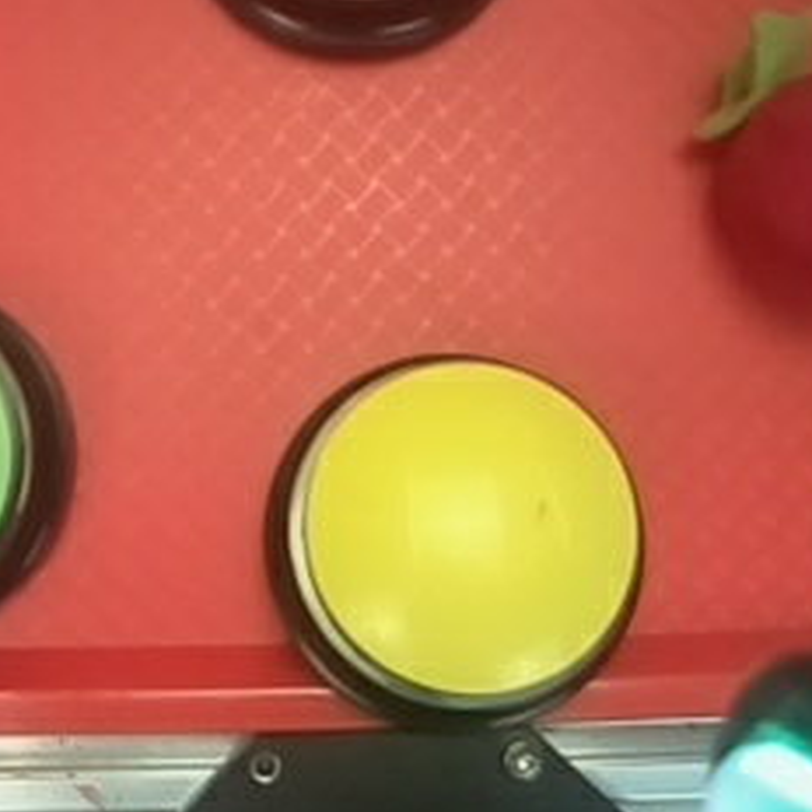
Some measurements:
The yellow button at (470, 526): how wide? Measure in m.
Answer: The yellow button at (470, 526): about 0.075 metres.
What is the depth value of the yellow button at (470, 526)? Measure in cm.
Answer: 24.2 centimetres.
